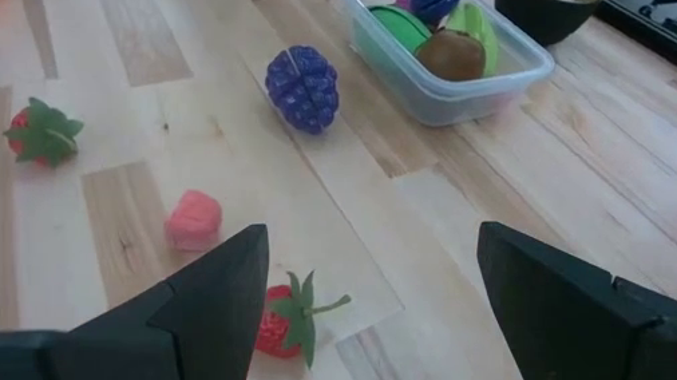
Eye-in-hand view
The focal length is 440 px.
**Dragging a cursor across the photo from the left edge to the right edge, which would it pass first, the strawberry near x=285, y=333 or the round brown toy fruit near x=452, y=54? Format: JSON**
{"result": "the strawberry"}

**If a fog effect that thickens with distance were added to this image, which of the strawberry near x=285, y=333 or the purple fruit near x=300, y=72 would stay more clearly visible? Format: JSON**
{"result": "the strawberry"}

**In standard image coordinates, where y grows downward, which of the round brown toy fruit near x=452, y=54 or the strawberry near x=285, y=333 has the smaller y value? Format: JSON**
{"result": "the round brown toy fruit"}

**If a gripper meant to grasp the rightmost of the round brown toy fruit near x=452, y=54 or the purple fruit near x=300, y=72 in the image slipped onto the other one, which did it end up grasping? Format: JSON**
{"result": "the purple fruit"}

